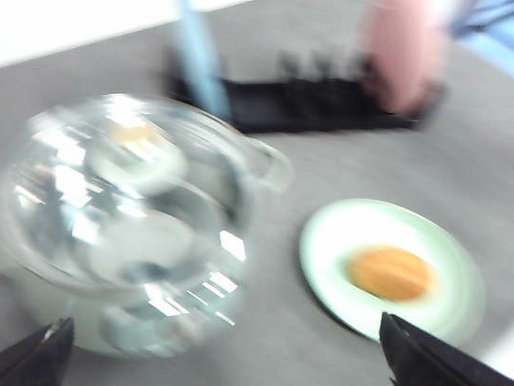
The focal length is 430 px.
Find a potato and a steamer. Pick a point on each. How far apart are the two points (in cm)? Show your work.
Potato: at (390, 274), depth ≈ 47.7 cm
Steamer: at (122, 221), depth ≈ 49.4 cm
Offset in the image plane ≈ 30.8 cm
Depth offset = 49.4 − 47.7 = 1.7 cm
Distance = √(offset in the image plane² + depth offset²) = √(30.8² + 1.7²) = 30.8 cm
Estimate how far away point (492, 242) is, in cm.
58.4
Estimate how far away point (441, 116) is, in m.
0.75
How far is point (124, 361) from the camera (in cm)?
42.8
